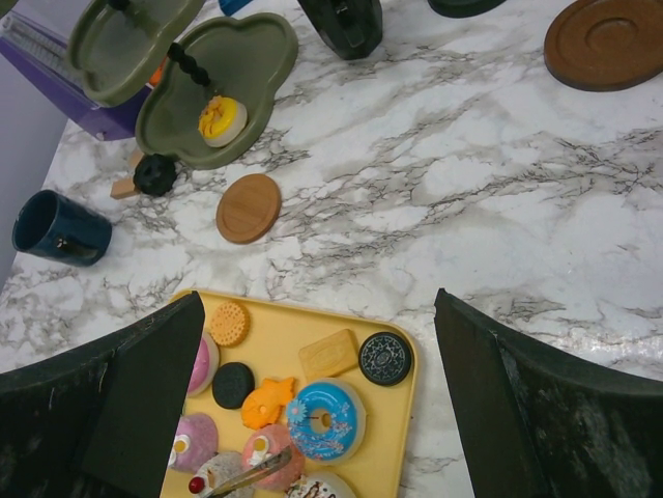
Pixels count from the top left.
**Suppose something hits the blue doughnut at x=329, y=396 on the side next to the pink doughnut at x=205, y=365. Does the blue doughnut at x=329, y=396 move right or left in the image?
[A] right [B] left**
A

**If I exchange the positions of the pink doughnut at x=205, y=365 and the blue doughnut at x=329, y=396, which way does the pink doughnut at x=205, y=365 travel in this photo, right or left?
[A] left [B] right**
B

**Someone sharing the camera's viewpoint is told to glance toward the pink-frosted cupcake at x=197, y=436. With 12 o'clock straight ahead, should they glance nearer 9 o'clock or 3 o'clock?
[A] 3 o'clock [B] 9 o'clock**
B

